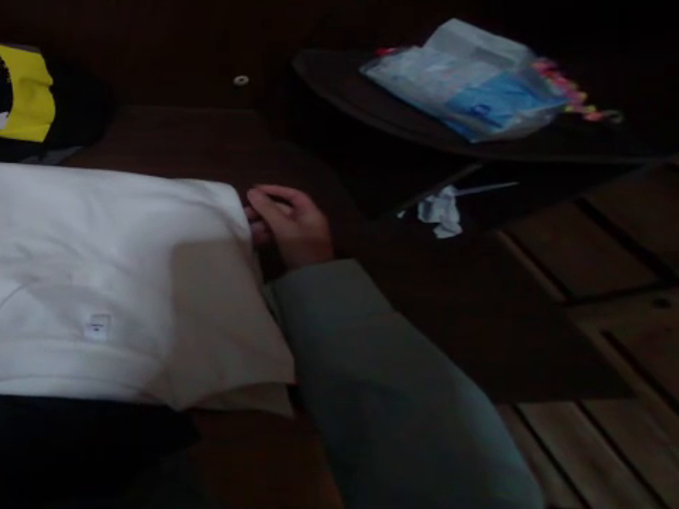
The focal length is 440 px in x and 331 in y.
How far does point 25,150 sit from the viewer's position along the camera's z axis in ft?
1.250

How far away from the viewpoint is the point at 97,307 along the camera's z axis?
0.331 metres

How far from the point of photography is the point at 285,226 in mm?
433

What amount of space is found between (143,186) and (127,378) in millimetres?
215

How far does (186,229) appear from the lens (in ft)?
1.337

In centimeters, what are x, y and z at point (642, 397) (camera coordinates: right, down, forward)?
(35.4, 23.2, 99.9)

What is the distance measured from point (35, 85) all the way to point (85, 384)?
34.2 cm

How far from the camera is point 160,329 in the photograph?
13.88 inches

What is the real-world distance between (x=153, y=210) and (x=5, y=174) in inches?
5.83

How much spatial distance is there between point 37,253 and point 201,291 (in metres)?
0.139

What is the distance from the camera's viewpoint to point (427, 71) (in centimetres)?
50.5

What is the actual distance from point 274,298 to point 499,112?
0.299 m

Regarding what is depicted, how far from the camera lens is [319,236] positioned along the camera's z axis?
1.444 feet

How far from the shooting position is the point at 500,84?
19.81 inches

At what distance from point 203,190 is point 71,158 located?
152mm

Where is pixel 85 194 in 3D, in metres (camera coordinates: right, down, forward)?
(-0.207, -0.057, 0.371)

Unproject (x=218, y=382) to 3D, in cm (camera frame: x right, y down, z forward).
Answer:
(-7.8, 12.0, 35.1)

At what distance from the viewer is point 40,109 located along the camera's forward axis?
354 mm
